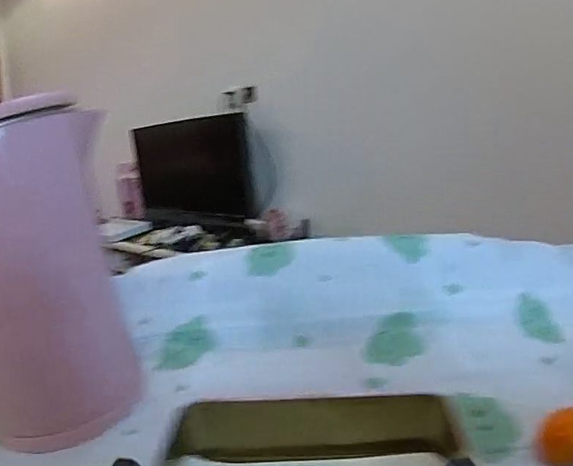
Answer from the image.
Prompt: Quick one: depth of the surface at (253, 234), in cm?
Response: 175.3cm

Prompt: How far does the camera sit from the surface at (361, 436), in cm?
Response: 23.1cm

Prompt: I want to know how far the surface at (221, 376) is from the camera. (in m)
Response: 0.331m

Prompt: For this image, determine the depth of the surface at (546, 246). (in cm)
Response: 42.5cm

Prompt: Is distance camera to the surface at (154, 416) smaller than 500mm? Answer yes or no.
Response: Yes

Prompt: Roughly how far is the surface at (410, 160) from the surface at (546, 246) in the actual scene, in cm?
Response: 111.3cm

